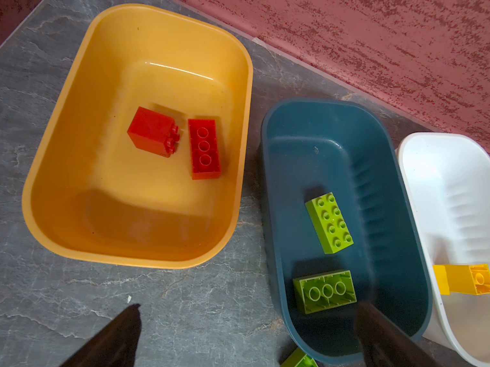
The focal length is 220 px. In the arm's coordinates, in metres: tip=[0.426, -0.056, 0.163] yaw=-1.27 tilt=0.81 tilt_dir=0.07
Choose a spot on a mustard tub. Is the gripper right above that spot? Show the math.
Mustard tub: pixel (69, 150)
Going straight down, the gripper lands at: (213, 289)
Gap right in the image ≈ -0.138 m
Gap up in the image ≈ 0.114 m
Image right, in the arm's axes = (cos(yaw), sin(yaw)) = (cos(-1.27), sin(-1.27)) = (0.296, -0.955)
Image up, in the arm's axes = (-sin(yaw), cos(yaw)) = (0.955, 0.296)
Move = gap right × image right + gap up × image up = -0.138 × (0.296, -0.955) + 0.114 × (0.955, 0.296) = (0.068, 0.166) m
New position = tip + move = (0.426, -0.056) + (0.068, 0.166) = (0.494, 0.110) m
Distance to move = √(0.068² + 0.166²) = 0.179 m
Lined up (within 0.02 m)? 0.179 ≥ 0.02, so no
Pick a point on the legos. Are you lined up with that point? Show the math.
Legos: pixel (205, 149)
Going straight down, the gripper lands at: (213, 289)
Gap right in the image ≈ -0.018 m
Gap up in the image ≈ 0.143 m
Image right, in the arm's axes = (cos(yaw), sin(yaw)) = (cos(-1.27), sin(-1.27)) = (0.296, -0.955)
Image up, in the arm's axes = (-sin(yaw), cos(yaw)) = (0.955, 0.296)
Move = gap right × image right + gap up × image up = -0.018 × (0.296, -0.955) + 0.143 × (0.955, 0.296) = (0.131, 0.060) m
New position = tip + move = (0.426, -0.056) + (0.131, 0.060) = (0.557, 0.004) m
Distance to move = √(0.131² + 0.060²) = 0.144 m
Lined up (within 0.02 m)? 0.144 ≥ 0.02, so no
